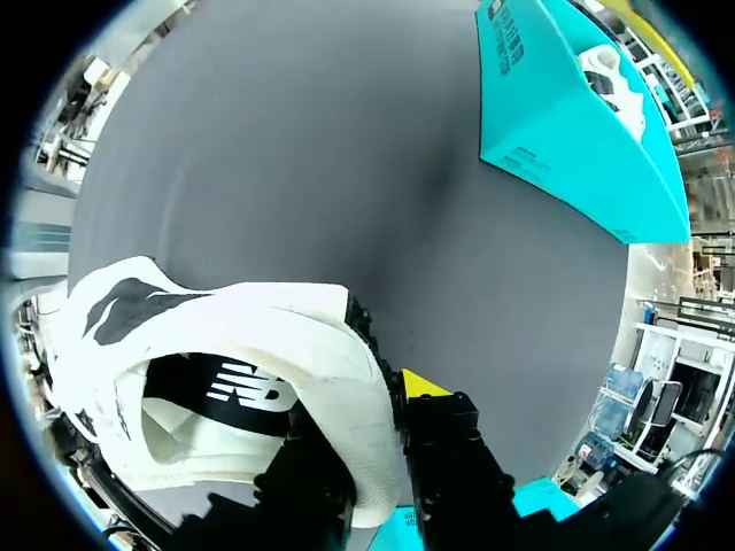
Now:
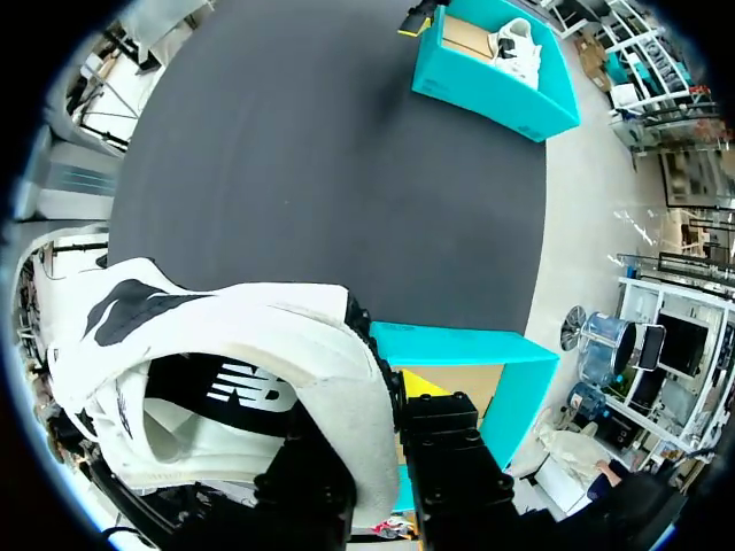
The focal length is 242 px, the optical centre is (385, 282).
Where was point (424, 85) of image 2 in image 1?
[509, 156]
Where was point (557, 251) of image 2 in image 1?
hidden
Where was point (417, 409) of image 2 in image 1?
on the gripper
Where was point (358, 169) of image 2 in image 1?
[381, 345]
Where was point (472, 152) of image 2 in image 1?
[561, 285]
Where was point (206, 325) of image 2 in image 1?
on the gripper
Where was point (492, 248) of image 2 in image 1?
[552, 415]
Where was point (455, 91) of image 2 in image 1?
[559, 177]
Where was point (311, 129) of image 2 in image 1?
[286, 250]
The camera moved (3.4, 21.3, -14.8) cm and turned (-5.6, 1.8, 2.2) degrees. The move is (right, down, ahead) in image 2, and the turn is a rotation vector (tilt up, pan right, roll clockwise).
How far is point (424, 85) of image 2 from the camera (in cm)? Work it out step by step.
Same point in image 1: (509, 156)
Lens distortion: too large to triangulate
Estimated depth ~ 31.4 cm
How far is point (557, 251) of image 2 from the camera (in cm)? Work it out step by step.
Same point in image 1: hidden, so can't triangulate
Estimated depth ~ 136.8 cm
